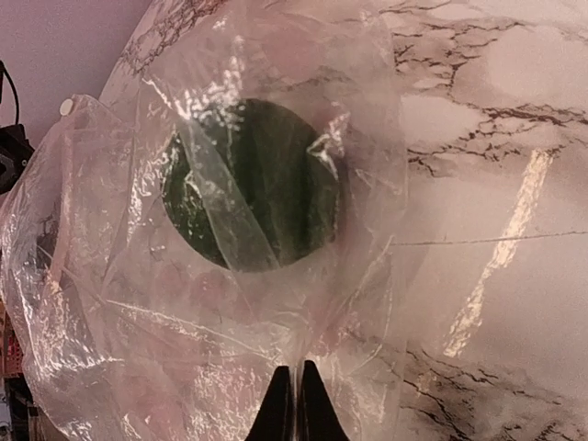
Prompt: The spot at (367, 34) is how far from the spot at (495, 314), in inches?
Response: 6 in

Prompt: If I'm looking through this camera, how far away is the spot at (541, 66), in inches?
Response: 3 in

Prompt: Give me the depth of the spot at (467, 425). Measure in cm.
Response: 8 cm

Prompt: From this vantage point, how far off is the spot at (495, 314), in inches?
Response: 3 in

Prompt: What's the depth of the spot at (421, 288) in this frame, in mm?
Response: 107 mm

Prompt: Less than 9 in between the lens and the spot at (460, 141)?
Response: yes

